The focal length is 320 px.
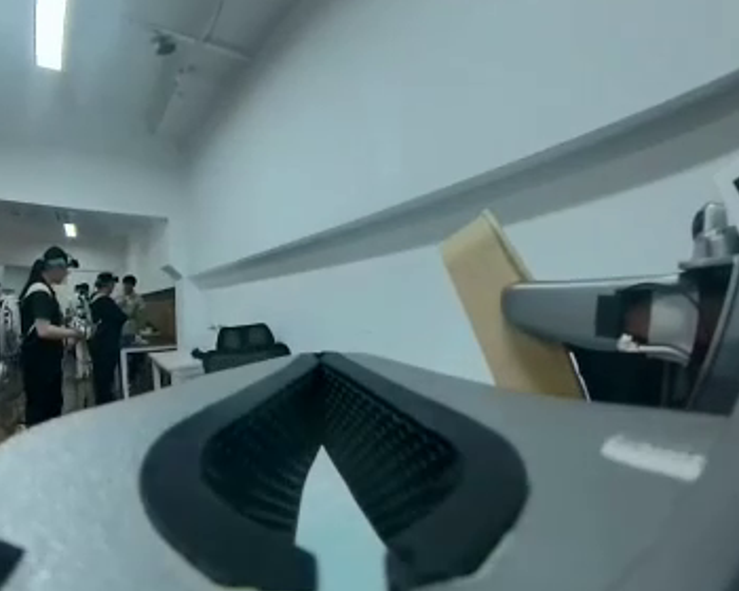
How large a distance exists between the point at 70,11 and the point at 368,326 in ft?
9.87

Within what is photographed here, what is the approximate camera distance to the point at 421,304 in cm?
138.1

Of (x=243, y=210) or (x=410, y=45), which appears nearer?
(x=410, y=45)

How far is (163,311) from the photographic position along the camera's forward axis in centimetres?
436.7

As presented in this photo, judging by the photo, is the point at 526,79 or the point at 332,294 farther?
the point at 332,294

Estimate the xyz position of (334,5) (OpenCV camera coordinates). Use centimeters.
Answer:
(-12.7, -159.2, 129.1)

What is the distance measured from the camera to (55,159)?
1.99m

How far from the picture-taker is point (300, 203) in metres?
1.61

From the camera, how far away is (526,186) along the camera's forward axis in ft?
3.41

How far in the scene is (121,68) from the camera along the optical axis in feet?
5.74

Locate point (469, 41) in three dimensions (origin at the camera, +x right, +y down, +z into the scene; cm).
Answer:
(40.8, -87.3, 90.6)

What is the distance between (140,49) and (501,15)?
8.774 feet

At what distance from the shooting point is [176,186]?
2.95 m

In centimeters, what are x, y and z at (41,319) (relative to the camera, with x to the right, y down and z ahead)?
(-203.3, 31.3, 143.9)

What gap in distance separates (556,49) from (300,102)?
1.33m

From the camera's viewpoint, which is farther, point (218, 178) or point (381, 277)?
point (218, 178)

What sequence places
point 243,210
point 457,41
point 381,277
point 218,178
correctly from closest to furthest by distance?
1. point 457,41
2. point 381,277
3. point 243,210
4. point 218,178

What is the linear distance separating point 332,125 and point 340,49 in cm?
43.1

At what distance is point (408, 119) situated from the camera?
1128 mm

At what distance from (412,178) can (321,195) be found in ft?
1.73

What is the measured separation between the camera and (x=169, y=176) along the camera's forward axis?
9.484ft

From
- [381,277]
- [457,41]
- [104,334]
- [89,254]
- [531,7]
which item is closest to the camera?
[531,7]

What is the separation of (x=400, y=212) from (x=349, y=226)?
0.27 meters
